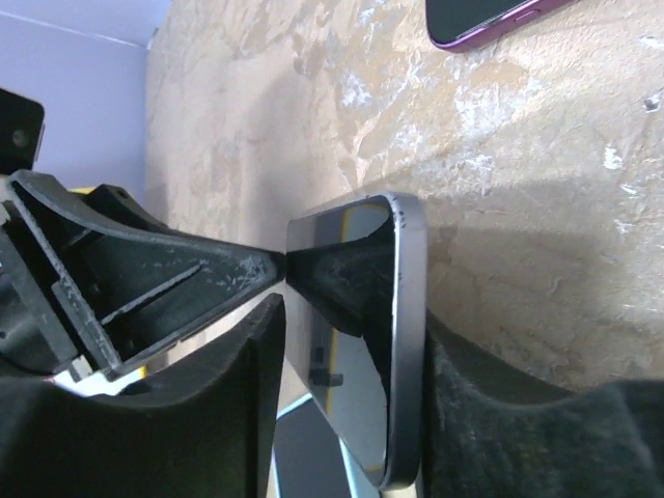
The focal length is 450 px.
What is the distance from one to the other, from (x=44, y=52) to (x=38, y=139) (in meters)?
0.499

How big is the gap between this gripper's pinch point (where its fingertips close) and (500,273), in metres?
0.051

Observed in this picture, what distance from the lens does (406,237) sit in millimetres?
97

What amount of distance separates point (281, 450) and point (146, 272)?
10.9 cm

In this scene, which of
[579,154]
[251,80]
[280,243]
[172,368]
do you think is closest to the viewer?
[172,368]

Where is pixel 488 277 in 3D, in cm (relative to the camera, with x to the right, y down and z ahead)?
(4.7, 0.9, 13.4)

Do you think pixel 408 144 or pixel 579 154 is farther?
pixel 408 144

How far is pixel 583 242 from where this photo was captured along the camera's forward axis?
110 mm

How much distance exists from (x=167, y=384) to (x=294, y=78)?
209mm

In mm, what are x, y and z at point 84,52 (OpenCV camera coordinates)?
(-355, -282, 657)

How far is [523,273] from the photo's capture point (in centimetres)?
12.4

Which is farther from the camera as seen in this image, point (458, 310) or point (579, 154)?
point (458, 310)

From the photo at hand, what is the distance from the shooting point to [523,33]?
0.413ft

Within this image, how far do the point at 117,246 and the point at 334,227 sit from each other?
11.4 cm

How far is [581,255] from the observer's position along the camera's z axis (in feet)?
0.360

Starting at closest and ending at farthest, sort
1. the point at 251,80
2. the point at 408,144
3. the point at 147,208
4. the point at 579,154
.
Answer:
the point at 579,154, the point at 408,144, the point at 251,80, the point at 147,208

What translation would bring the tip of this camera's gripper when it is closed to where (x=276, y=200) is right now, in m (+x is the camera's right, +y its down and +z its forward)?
(-0.035, -0.046, 0.114)

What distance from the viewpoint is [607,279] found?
10.4cm

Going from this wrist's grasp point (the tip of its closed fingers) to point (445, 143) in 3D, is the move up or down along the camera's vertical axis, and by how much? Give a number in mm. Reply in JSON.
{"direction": "up", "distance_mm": 53}

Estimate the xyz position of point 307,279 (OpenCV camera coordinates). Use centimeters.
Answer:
(-0.9, 1.2, 17.6)

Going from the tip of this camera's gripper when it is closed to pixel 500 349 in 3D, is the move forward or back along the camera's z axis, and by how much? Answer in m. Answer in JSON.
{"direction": "back", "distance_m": 0.020}

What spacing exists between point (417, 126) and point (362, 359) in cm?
9.0

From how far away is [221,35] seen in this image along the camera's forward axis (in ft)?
1.185

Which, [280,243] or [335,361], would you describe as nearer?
[335,361]

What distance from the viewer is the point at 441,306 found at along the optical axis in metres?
0.150

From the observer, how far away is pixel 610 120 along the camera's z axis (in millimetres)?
105

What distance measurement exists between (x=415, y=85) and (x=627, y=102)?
0.252 feet
